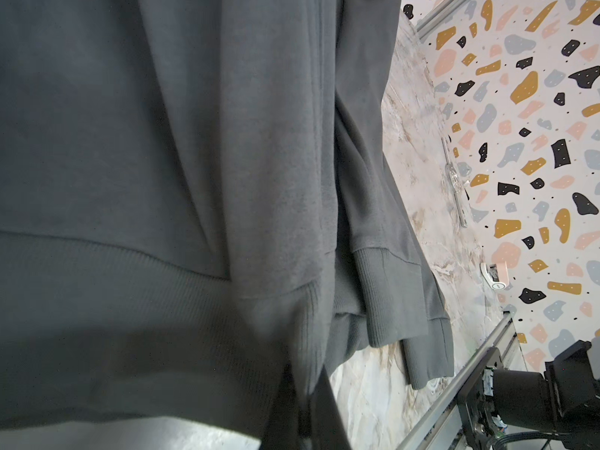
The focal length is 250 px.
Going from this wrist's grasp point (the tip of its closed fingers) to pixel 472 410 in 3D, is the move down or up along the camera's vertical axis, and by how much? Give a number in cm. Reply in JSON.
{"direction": "down", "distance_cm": 15.2}

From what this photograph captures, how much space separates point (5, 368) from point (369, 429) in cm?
21.3

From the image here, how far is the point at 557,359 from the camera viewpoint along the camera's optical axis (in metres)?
0.309

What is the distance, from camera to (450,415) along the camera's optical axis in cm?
27.6

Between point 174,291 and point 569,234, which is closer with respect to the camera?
point 174,291

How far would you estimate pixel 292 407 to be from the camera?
0.069m

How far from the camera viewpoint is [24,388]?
0.249ft

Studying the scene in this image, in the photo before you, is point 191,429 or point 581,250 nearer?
point 191,429

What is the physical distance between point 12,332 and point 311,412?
0.303 feet

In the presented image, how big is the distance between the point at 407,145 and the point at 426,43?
509 millimetres

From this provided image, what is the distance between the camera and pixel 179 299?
10.1 centimetres

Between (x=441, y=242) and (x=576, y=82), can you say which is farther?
(x=576, y=82)

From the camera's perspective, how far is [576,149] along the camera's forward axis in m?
0.533

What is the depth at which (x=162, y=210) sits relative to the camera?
101mm

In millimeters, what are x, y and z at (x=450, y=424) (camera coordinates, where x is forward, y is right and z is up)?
(270, 168, -208)

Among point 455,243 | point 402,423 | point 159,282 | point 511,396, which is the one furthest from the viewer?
point 455,243

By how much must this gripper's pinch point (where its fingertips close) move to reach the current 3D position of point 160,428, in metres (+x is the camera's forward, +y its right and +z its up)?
(0.008, -0.057, -0.023)

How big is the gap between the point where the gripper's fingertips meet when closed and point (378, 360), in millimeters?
157

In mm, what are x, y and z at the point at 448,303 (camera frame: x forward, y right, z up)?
(363, 217, -108)

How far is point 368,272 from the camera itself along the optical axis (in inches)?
7.11

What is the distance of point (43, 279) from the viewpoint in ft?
0.261

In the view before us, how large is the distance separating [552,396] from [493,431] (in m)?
0.078

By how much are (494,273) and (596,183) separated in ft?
0.871

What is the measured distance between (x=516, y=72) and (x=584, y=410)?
2.142ft

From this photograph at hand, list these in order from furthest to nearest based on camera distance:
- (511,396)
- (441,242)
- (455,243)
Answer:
(455,243)
(441,242)
(511,396)

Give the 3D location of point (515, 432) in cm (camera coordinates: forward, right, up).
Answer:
(33.8, 30.2, -27.1)

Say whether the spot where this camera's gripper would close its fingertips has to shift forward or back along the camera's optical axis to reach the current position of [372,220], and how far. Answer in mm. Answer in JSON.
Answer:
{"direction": "forward", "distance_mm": 94}
